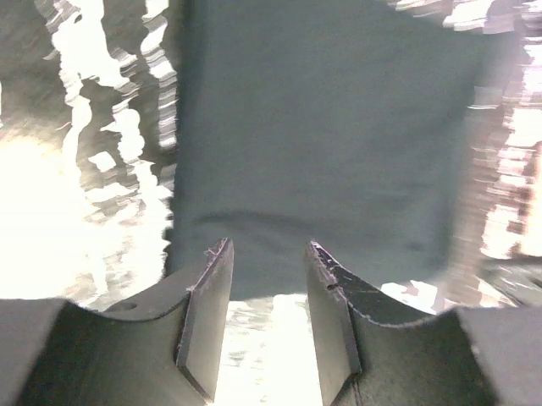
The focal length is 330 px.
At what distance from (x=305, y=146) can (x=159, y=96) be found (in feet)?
0.394

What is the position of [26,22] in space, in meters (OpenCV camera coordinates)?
(-0.136, -0.102, 0.181)

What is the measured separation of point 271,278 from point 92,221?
0.150 metres

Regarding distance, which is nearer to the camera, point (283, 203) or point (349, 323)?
point (349, 323)

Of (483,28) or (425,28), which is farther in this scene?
(483,28)

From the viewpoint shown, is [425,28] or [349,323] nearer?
[349,323]

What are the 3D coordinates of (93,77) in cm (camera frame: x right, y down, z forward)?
(-10.9, -7.9, 20.0)

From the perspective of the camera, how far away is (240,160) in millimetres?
254

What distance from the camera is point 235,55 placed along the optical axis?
0.234 metres

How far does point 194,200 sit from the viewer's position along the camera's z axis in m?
0.245

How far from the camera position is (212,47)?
0.226 meters

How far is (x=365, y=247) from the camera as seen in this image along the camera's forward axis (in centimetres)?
33.4

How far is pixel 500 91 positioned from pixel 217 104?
33.4 centimetres

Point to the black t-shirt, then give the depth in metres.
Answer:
(322, 135), 0.281 metres

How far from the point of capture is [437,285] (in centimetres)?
40.4

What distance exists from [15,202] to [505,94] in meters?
0.476

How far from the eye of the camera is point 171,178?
0.770ft

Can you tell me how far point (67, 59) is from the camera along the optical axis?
192mm
